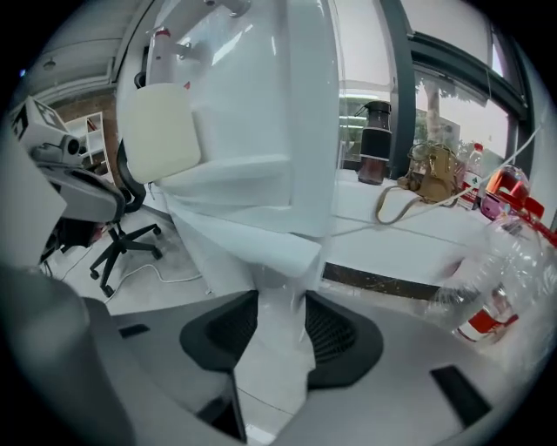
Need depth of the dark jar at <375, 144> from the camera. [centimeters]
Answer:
Around 31.1 cm
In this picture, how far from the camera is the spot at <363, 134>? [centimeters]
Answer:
Around 31.4 cm
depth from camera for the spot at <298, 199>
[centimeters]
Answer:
Around 9.3 cm
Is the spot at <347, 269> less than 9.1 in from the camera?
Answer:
No
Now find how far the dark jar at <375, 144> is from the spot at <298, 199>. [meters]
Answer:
Around 0.424 m
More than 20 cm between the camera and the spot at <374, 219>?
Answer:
Yes
